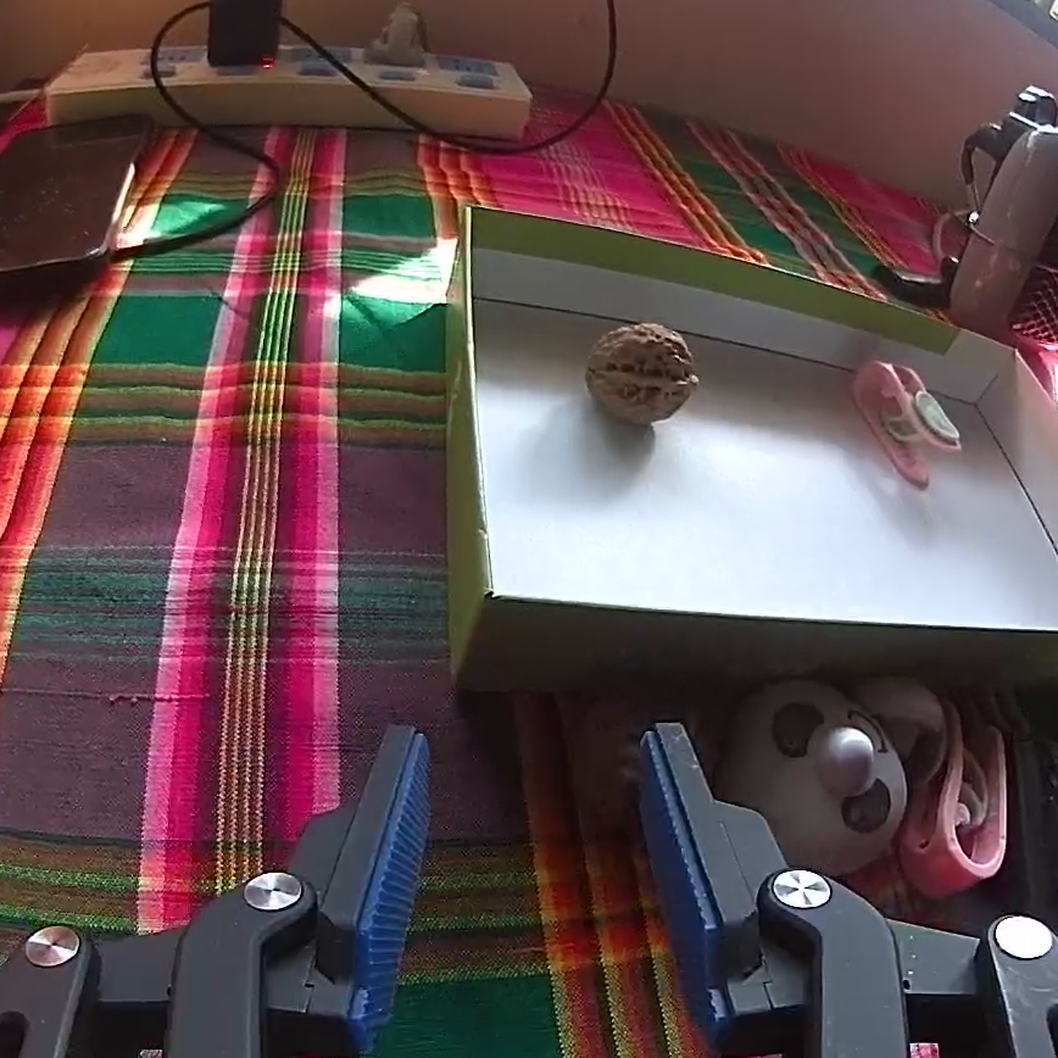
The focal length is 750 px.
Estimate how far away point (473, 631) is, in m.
0.14
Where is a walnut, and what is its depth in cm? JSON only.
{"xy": [642, 378], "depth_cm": 20.3}
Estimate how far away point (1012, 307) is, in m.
0.32
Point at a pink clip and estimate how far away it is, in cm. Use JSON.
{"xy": [947, 846], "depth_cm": 13.9}
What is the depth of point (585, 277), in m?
0.24
